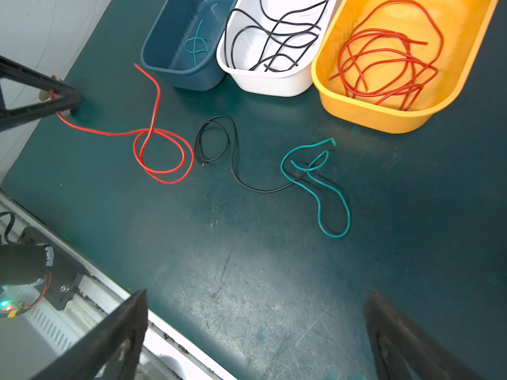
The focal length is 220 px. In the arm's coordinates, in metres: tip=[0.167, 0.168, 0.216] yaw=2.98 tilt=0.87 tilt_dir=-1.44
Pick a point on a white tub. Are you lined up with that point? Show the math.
White tub: at (270, 84)
Where the gripper would land if lowered straight down: (306, 278)
Offset right in the image ≈ -0.026 m
Offset up in the image ≈ 0.250 m
Image right, in the arm's axes = (cos(yaw), sin(yaw)) = (cos(2.98), sin(2.98)) = (-0.987, 0.161)
Image up, in the arm's axes = (-sin(yaw), cos(yaw)) = (-0.161, -0.987)
Move = offset right × image right + offset up × image up = -0.026 × (-0.987, 0.161) + 0.250 × (-0.161, -0.987) = (-0.015, -0.251) m
New position = tip + move = (0.167, 0.168) + (-0.015, -0.251) = (0.152, -0.083) m
Distance to move = √((-0.015)² + (-0.251)²) = 0.251 m
Lined up (within 0.02 m)? 0.251 ≥ 0.02, so no
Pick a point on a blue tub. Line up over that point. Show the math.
Blue tub: at (182, 79)
Where the gripper would land if lowered straight down: (306, 278)
Offset right in the image ≈ -0.179 m
Offset up in the image ≈ 0.299 m
Image right, in the arm's axes = (cos(yaw), sin(yaw)) = (cos(2.98), sin(2.98)) = (-0.987, 0.161)
Image up, in the arm's axes = (-sin(yaw), cos(yaw)) = (-0.161, -0.987)
Move = offset right × image right + offset up × image up = -0.179 × (-0.987, 0.161) + 0.299 × (-0.161, -0.987) = (0.129, -0.324) m
New position = tip + move = (0.167, 0.168) + (0.129, -0.324) = (0.296, -0.156) m
Distance to move = √(0.129² + (-0.324)²) = 0.349 m
Lined up before moving (within 0.02 m)? 0.349 ≥ 0.02, so no
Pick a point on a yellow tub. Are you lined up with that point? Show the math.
Yellow tub: at (372, 118)
Where the gripper would land if lowered straight down: (306, 278)
Offset right in the image ≈ 0.099 m
Offset up in the image ≈ 0.172 m
Image right, in the arm's axes = (cos(yaw), sin(yaw)) = (cos(2.98), sin(2.98)) = (-0.987, 0.161)
Image up, in the arm's axes = (-sin(yaw), cos(yaw)) = (-0.161, -0.987)
Move = offset right × image right + offset up × image up = 0.099 × (-0.987, 0.161) + 0.172 × (-0.161, -0.987) = (-0.125, -0.154) m
New position = tip + move = (0.167, 0.168) + (-0.125, -0.154) = (0.042, 0.014) m
Distance to move = √((-0.125)² + (-0.154)²) = 0.198 m
Lined up (within 0.02 m)? 0.198 ≥ 0.02, so no
